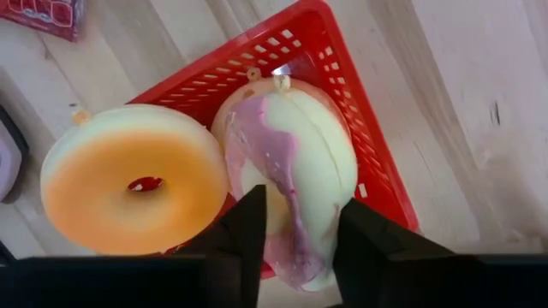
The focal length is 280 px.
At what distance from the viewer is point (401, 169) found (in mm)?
175

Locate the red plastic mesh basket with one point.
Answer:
[360,138]

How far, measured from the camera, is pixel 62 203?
12.0 cm

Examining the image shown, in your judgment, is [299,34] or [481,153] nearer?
[299,34]

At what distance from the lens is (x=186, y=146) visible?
127 mm

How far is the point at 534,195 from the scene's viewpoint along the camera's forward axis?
0.537ft

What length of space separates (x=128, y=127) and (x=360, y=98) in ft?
0.329

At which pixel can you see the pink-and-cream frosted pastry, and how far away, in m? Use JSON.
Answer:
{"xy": [291, 162], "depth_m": 0.085}

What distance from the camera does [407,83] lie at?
0.524ft

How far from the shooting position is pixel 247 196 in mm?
91

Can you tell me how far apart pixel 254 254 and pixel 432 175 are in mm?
145

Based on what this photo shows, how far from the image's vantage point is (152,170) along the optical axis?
129 mm

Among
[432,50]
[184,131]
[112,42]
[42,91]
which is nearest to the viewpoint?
[184,131]

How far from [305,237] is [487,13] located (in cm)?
15.1

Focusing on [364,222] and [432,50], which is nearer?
[364,222]

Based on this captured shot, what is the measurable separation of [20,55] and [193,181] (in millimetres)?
190

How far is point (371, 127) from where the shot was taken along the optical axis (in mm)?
126

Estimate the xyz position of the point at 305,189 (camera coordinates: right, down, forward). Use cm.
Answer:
(1.0, 1.1, 8.4)

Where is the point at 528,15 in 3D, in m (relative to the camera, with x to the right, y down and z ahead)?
(0.129, -0.068, 0.138)
